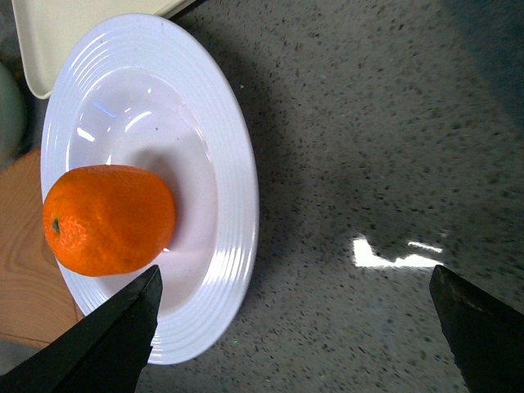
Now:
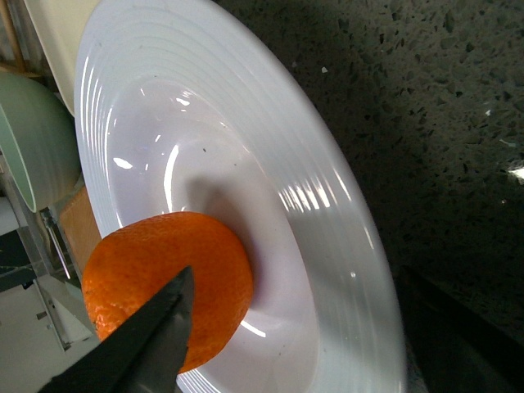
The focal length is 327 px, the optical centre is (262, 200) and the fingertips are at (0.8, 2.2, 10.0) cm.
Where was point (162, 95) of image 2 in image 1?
[140, 82]
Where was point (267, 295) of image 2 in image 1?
[184, 233]
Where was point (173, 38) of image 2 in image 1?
[163, 48]
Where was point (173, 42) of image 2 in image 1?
[163, 51]
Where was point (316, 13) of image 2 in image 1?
[242, 57]
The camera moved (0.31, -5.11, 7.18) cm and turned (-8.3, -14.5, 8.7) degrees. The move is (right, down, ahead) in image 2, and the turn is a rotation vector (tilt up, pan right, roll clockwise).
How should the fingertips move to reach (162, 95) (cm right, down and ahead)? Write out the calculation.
Same point in image 1: (140, 82)
Lens distortion: small
Corrected for the turn = (140, 82) rotated by (8.3, 14.5, -8.7) degrees = (204, 49)
Shift in y = 49 - 95 = -46 px
Pixels from centre = 49 - 200 = -151 px
Depth = (focal length * move down - pixels from centre * move ahead) / shift = (327 * (-5.11) - (-151) * 7.18) / (-46) = (-1670.97 - (-1084.18)) / (-46) = -586.79 / (-46) = 12.8 cm
Right of the camera = (x - centre x) * depth / focal length = (162 - 262) * 12.8 / 327 = -3.9 cm
Down from the camera = (y - centre y) * depth / focal length = (95 - 200) * 12.8 / 327 = -4.1 cm
From the fingertips = (right, down, depth) - fingertips = (-3.9, -4.1, 12.8) - (0.8, 2.2, 10.0) = (-4.7, -6.3, 2.8) cm
If I closed now, would that point be between the fingertips? no
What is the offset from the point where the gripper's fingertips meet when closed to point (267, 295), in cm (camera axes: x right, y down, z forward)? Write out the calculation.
Same point in image 1: (184, 233)
Lens distortion: small
Corrected for the turn = (184, 233) rotated by (8.3, 14.5, -8.7) degrees = (270, 190)
Shift in y = 190 - 295 = -105 px
Pixels from centre = 190 - 200 = -10 px
Depth = (focal length * move down - pixels from centre * move ahead) / shift = (327 * (-5.11) - (-10) * 7.18) / (-105) = (-1670.97 - (-71.8)) / (-105) = -1599.17 / (-105) = 15.2 cm
Right of the camera = (x - centre x) * depth / focal length = (267 - 262) * 15.2 / 327 = 0.2 cm
Down from the camera = (y - centre y) * depth / focal length = (295 - 200) * 15.2 / 327 = 4.4 cm
From the fingertips = (right, down, depth) - fingertips = (0.2, 4.4, 15.2) - (0.8, 2.2, 10.0) = (-0.6, 2.2, 5.2) cm
If I closed now, would that point be between the fingertips? no
